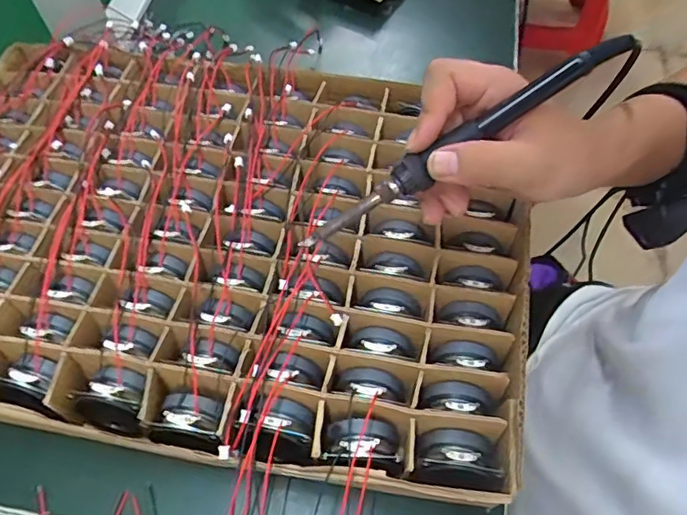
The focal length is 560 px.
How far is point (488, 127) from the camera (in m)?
0.303
